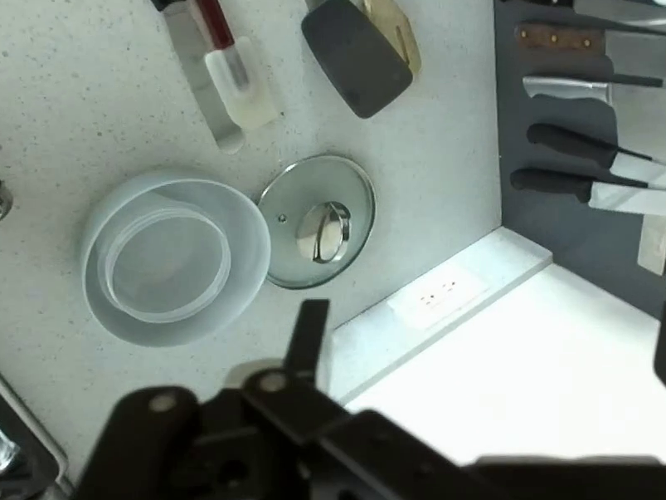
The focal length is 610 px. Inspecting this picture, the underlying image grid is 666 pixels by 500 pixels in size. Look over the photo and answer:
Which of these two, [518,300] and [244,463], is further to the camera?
[518,300]

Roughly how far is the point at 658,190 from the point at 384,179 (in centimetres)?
31.6

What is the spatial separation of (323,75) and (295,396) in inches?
22.93

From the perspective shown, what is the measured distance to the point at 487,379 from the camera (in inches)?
29.39

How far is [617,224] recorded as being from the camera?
71.9 cm

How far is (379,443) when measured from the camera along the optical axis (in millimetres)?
90

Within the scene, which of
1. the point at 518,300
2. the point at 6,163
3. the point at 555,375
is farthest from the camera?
the point at 518,300

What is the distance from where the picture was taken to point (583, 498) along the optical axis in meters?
0.085

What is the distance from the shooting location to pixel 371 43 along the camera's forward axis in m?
0.624

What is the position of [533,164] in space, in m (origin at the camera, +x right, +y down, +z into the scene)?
(0.272, -0.115, 0.806)

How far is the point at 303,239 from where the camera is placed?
709 millimetres

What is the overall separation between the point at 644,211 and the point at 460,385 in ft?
0.978

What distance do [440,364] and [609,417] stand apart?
0.693 ft

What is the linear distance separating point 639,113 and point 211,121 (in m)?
0.432

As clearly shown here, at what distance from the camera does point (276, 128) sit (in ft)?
2.135

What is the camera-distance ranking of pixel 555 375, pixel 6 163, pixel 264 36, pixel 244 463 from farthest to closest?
pixel 555 375 → pixel 264 36 → pixel 6 163 → pixel 244 463

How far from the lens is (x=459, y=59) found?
748mm

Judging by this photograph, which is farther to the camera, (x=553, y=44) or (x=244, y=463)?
(x=553, y=44)

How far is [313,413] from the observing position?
10.5 cm

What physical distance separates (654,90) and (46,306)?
2.039 ft

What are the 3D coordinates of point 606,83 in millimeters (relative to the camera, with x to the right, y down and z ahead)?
(288, -175, 622)

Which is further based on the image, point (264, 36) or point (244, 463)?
point (264, 36)

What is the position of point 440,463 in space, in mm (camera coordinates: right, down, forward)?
(15, 30, 86)
